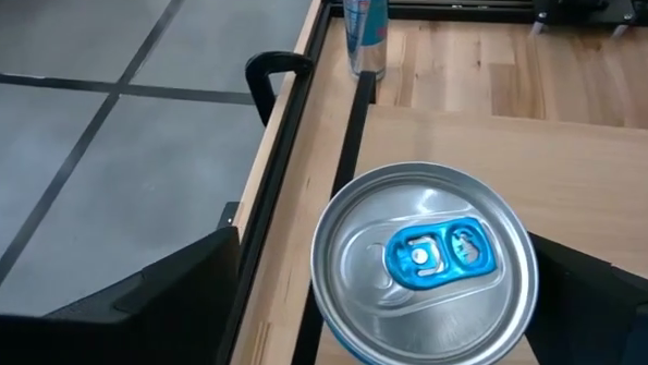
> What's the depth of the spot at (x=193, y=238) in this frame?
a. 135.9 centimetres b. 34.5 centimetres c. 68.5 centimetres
a.
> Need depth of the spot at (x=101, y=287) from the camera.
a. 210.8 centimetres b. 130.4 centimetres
b.
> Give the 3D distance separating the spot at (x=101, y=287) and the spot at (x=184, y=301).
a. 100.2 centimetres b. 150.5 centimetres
b.
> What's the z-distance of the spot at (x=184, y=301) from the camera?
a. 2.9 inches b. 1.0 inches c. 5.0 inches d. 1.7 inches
a.
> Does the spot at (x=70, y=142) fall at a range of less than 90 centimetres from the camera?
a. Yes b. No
b.
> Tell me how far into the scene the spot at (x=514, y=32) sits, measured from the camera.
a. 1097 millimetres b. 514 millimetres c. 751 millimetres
b.
